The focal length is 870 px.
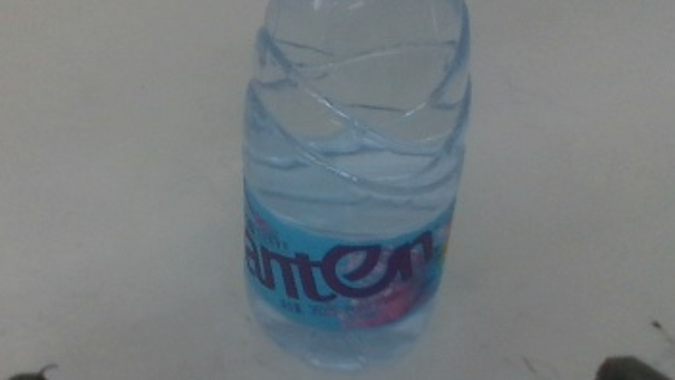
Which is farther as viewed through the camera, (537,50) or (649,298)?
(537,50)

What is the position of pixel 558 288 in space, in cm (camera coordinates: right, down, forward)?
(7.9, 3.6, 31.4)

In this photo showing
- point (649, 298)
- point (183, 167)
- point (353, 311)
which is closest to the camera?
point (353, 311)

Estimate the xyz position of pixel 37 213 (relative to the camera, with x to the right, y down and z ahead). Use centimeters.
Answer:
(-11.5, 0.9, 32.9)

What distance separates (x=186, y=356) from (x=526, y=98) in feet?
0.692

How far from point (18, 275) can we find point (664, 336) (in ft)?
0.738

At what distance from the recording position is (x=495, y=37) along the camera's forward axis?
1.484 feet

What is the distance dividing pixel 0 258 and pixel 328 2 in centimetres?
17.2

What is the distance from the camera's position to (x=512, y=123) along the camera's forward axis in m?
0.393

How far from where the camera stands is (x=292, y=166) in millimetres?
232

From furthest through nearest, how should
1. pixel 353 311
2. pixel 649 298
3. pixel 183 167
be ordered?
pixel 183 167, pixel 649 298, pixel 353 311

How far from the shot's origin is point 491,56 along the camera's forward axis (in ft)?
1.432

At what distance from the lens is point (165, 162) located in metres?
0.358

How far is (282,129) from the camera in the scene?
0.753ft

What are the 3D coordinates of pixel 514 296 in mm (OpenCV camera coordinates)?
(63, 38, 310)

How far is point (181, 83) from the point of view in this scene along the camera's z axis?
1.326 ft

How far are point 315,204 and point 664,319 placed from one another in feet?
0.473

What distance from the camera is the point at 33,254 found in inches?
12.28

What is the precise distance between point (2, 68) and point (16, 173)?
8.2 cm

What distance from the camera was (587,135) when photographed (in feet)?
1.277

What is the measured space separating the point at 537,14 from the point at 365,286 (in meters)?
0.272

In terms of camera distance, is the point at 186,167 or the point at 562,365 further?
the point at 186,167

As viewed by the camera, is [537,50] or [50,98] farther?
[537,50]
